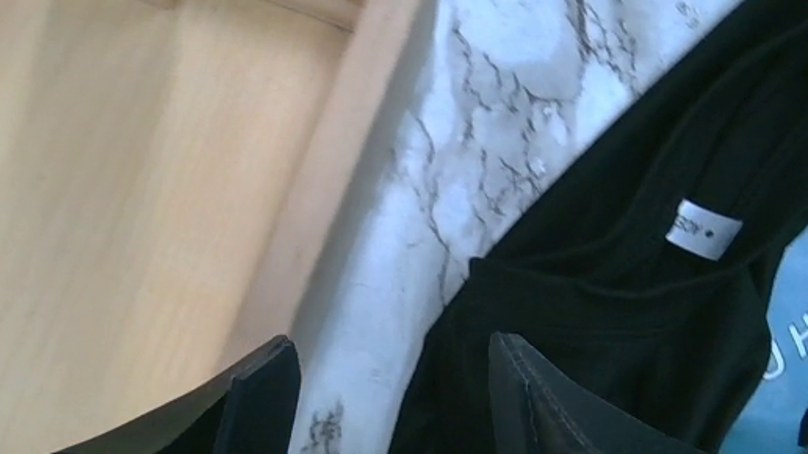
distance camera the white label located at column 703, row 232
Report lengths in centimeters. Around 21.0cm
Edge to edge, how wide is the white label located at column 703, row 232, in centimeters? Around 1.9cm
